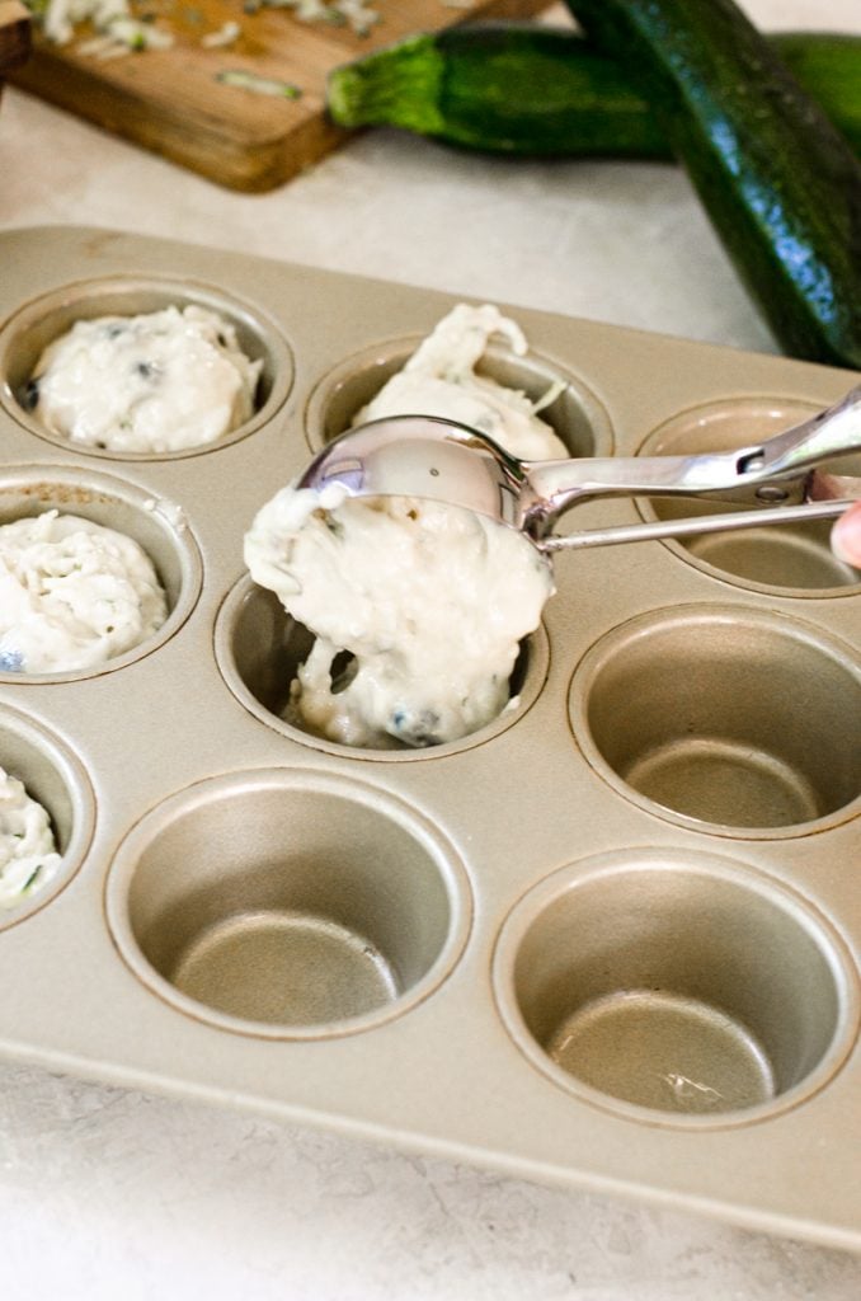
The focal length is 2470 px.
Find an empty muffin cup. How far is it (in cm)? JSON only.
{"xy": [288, 905], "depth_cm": 50.8}
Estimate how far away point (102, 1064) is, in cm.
42.6
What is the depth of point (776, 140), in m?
0.621
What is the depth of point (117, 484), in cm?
53.6
